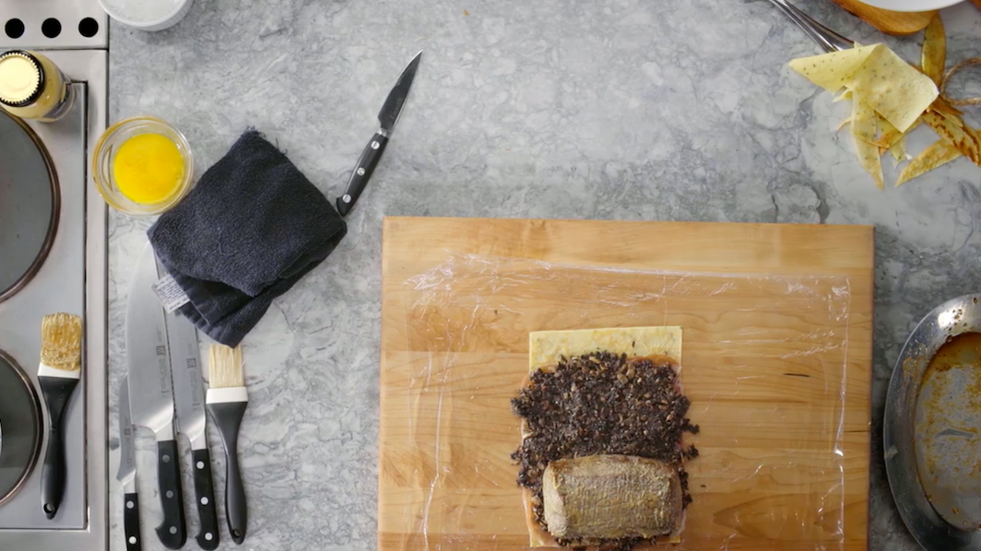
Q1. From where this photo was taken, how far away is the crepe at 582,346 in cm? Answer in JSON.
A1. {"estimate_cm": 92.7}

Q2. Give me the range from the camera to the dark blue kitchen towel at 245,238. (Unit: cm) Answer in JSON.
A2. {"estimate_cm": 94.4}

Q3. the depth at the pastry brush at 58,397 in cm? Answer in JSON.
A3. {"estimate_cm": 98.1}

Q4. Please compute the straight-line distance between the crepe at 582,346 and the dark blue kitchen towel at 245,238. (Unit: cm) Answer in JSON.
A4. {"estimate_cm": 37.2}

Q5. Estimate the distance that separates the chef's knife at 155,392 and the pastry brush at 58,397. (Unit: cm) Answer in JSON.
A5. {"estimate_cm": 10.7}

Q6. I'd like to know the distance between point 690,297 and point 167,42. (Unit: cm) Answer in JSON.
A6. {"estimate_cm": 64.1}

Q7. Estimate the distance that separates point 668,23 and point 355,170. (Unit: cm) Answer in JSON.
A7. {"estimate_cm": 39.2}

